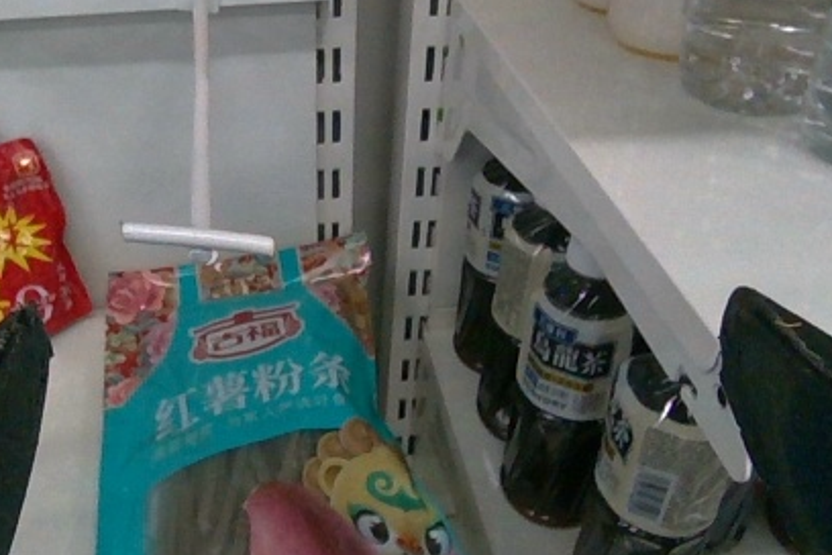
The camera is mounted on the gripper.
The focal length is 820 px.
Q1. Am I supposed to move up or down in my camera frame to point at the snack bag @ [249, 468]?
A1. down

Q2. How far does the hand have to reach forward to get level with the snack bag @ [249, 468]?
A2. 0.225 metres

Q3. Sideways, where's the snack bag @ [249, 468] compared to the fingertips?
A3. left 0.037 metres

